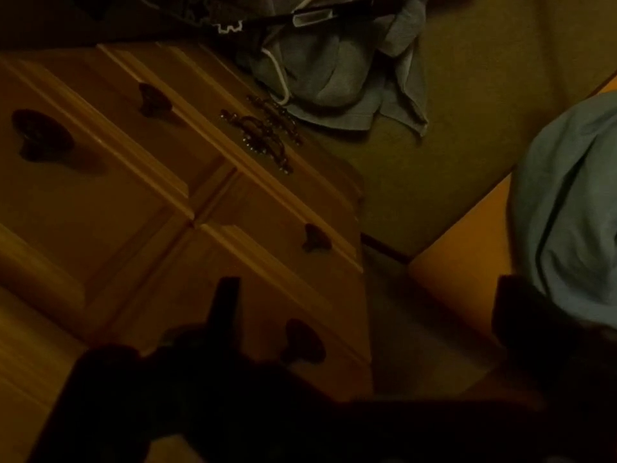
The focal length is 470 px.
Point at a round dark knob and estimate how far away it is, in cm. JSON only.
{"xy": [47, 137], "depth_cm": 24.7}
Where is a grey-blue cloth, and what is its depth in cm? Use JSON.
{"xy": [601, 187], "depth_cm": 38.2}
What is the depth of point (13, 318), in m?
0.169
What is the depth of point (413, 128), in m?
0.825
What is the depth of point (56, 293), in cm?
20.5
